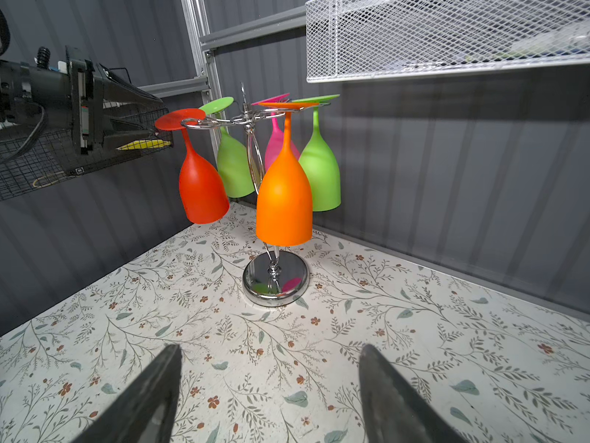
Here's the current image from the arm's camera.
What distance is point (118, 271) from the camera at? 60.3 cm.
Along the viewing direction, how far away is point (55, 401)? 35.7 cm.
Depth-wise, which is further back, point (445, 427) or point (242, 360)? Point (242, 360).
Guess how far point (441, 335) is from the lens. 42.7 cm.
what is distance of point (389, 413) to the camera 7.6 cm.
